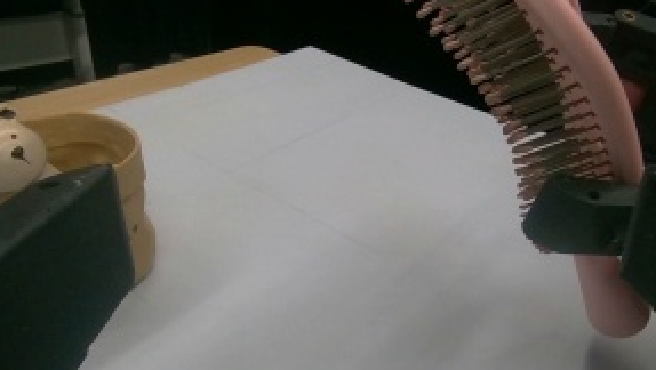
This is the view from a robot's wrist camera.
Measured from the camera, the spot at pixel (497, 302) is 29 cm away.
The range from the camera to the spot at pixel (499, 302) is 29 cm.
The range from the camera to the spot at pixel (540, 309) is 29 cm.
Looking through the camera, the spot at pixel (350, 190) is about 37 cm away.
